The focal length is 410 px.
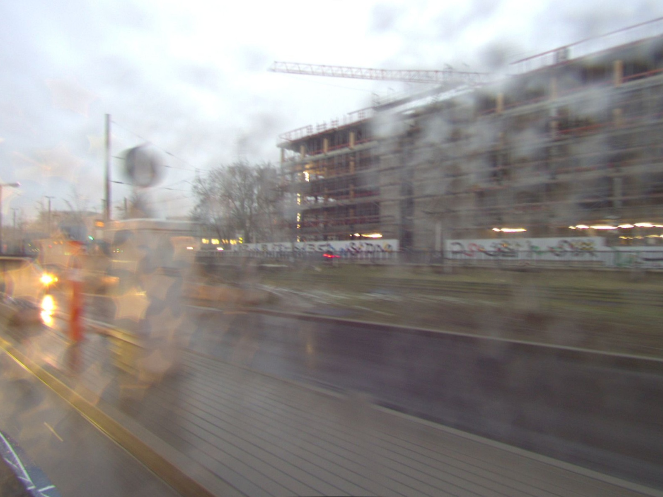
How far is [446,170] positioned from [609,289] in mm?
33087

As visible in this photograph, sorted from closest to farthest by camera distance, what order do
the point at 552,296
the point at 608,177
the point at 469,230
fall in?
the point at 552,296 → the point at 608,177 → the point at 469,230

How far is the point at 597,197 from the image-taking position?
36.4 m

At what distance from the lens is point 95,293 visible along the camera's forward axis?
882 inches

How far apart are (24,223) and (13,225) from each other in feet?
2.98

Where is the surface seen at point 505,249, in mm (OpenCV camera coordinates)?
(17266, 90, 40463)

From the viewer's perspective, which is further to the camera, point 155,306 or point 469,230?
point 469,230

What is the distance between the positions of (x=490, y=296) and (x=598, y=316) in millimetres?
4913

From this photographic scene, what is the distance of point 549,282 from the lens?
833 inches

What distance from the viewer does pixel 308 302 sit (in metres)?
13.2

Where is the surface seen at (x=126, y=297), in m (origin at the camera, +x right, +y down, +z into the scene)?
(-9.47, 2.19, 19.37)

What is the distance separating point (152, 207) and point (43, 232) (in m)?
20.4

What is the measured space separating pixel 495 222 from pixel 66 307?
4399cm

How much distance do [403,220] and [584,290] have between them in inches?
1627

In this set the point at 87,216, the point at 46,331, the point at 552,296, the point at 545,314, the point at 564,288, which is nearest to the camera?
the point at 46,331

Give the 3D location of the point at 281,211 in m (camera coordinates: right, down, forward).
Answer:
(-8.47, -6.16, 70.85)

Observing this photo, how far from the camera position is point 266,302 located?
496 inches

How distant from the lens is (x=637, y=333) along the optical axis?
686 centimetres

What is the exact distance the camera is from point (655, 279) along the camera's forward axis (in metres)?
20.2

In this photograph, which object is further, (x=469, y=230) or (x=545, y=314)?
(x=469, y=230)

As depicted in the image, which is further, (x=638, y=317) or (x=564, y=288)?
(x=564, y=288)

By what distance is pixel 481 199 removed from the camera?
157 feet

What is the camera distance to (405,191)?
55.3m
